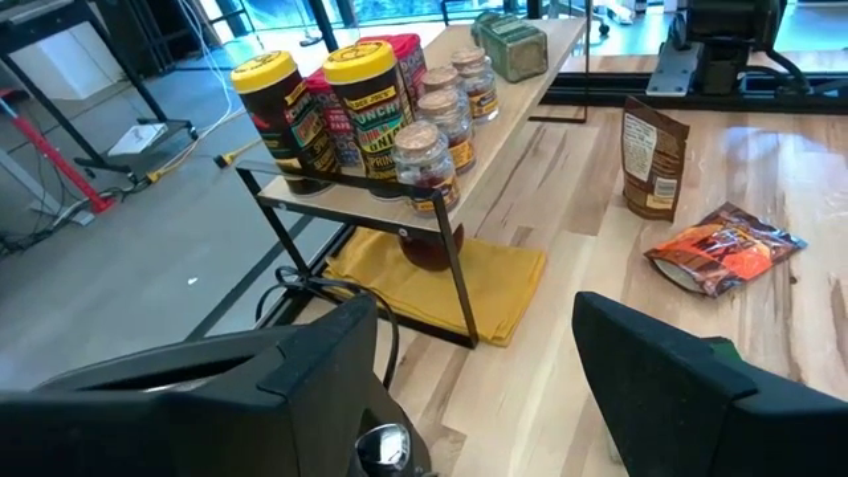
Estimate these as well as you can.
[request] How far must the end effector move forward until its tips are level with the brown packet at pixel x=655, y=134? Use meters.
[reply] 0.317 meters
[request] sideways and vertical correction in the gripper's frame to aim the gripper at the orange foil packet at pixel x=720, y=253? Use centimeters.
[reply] Right by 25.9 centimeters / down by 8.8 centimeters
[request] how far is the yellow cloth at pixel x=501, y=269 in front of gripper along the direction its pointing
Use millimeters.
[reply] 316 millimeters
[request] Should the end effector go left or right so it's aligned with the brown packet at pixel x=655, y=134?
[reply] Right
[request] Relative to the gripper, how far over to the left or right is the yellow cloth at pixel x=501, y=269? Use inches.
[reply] Right by 2.6 inches
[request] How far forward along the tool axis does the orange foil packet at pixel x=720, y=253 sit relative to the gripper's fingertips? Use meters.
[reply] 0.271 meters
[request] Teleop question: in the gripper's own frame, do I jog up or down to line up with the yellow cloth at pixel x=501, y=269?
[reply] Down
